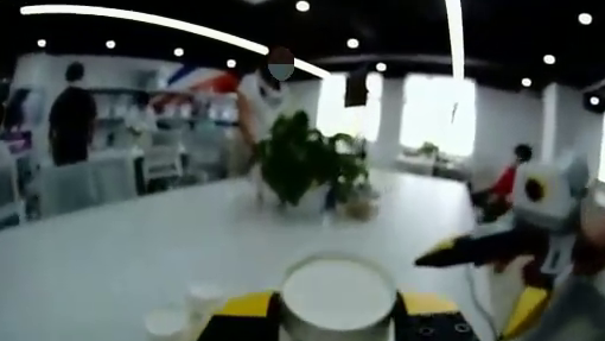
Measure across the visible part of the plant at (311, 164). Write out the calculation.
Actual size ~ 34.0 cm
Opposite edges: (273, 126), (346, 199)
Apparent size = sqrt((346 - 273)**2 + (199 - 126)**2) = 103 px
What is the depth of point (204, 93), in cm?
469.3
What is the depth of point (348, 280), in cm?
11.1
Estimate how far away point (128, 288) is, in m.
0.32
